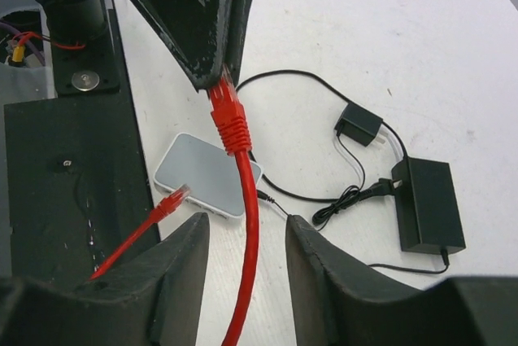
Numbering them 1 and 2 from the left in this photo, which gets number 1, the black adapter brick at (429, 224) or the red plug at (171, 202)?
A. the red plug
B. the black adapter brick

A

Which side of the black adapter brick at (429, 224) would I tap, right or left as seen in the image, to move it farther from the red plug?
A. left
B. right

A

